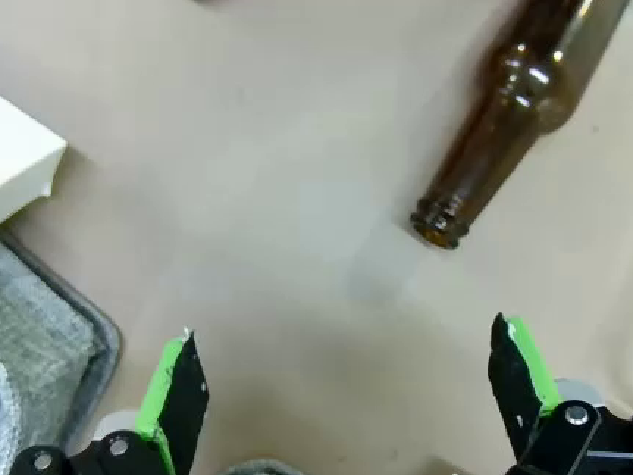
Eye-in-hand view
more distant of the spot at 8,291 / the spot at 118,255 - the spot at 118,255
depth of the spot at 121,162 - 24.6 cm
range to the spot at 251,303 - 24.9 cm
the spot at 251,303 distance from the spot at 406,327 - 7.5 cm
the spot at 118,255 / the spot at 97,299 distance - 2.4 cm
